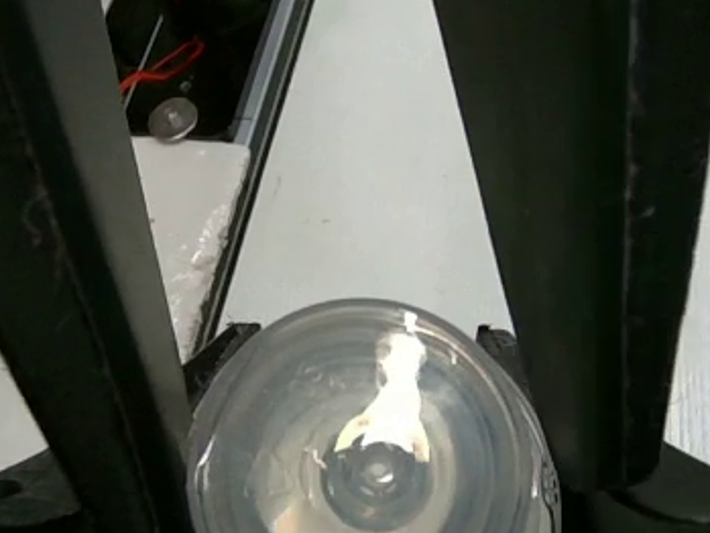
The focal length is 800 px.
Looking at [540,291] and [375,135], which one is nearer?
[540,291]

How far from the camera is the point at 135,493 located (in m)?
0.067

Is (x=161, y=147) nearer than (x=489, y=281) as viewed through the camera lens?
No

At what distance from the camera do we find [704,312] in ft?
1.177

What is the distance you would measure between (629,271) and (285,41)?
0.442 meters

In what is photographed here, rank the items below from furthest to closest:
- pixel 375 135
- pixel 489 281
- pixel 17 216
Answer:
1. pixel 375 135
2. pixel 489 281
3. pixel 17 216

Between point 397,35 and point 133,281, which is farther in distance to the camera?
point 397,35

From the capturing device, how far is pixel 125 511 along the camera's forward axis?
0.070 meters

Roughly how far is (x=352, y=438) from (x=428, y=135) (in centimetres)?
37.6

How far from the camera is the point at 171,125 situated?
1.499ft

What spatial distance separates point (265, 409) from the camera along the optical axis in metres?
0.069

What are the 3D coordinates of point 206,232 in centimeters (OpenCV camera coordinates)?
(-7.9, -1.8, 42.7)

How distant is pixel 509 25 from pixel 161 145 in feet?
1.344

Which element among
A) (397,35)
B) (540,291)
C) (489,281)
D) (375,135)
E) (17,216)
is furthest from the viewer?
(397,35)

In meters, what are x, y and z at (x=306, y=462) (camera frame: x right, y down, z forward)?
(-0.004, 0.016, 0.065)

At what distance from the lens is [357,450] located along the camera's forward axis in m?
0.065

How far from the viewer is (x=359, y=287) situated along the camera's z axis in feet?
1.298

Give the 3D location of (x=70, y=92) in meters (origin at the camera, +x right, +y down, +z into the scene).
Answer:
(-0.019, -0.012, 0.053)

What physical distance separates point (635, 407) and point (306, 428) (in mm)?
27

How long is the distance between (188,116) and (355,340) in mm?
410

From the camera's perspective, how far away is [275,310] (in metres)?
0.398

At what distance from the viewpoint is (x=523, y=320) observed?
81 millimetres

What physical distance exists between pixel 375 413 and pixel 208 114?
415 mm
